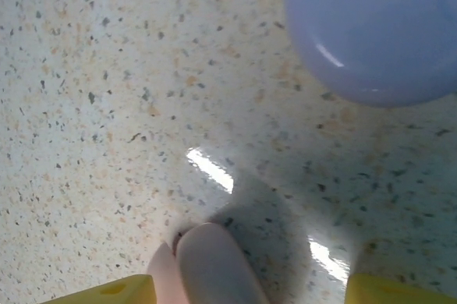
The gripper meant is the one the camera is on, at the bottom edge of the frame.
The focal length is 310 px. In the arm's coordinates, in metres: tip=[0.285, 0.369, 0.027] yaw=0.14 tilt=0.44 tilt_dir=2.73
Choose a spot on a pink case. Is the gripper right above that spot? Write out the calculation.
Pink case: pixel (213, 298)
Spot straight below the gripper: (249, 289)
Error right in the image ≈ -0.006 m
Error up in the image ≈ 0.003 m
Image right, in the arm's axes = (cos(yaw), sin(yaw)) = (cos(0.14), sin(0.14)) = (0.990, 0.140)
Image up, in the arm's axes = (-sin(yaw), cos(yaw)) = (-0.140, 0.990)
Move = error right * image right + error up * image up = -0.006 * (0.990, 0.140) + 0.003 * (-0.140, 0.990) = (-0.006, 0.002) m
New position = tip + move = (0.285, 0.369) + (-0.006, 0.002) = (0.279, 0.371) m
Distance to move = sqrt((-0.006)^2 + 0.002^2) = 0.006 m
Lined up (within 0.02 m)? 0.006 < 0.02, so yes
